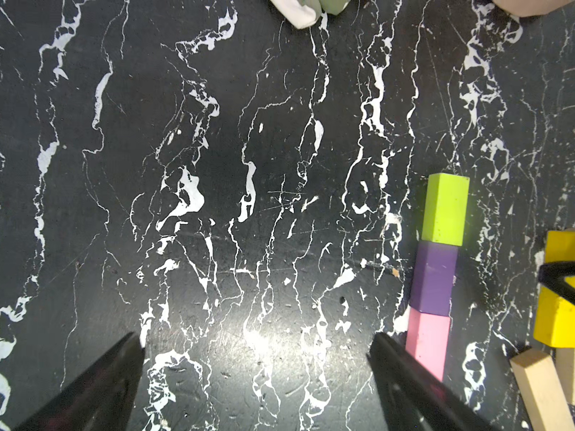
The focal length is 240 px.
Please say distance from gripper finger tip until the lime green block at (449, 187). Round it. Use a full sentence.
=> The distance from the fingertips to the lime green block at (449, 187) is 9 in.
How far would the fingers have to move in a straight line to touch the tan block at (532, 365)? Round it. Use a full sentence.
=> The tan block at (532, 365) sits 12 in from the gripper's fingertips.
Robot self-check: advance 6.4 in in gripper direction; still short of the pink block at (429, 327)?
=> nope
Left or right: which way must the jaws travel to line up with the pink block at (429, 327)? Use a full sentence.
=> For alignment with the pink block at (429, 327), the direction of travel is right.
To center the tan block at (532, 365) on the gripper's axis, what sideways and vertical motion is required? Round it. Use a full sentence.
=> Aligning the claw with the tan block at (532, 365) in the tool frame takes 10 in right and 5 in down.
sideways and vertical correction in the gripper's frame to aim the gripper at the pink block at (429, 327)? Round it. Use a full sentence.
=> The sideways and vertical offset from the gripper's axis to the pink block at (429, 327) is 6 in right and 4 in down.
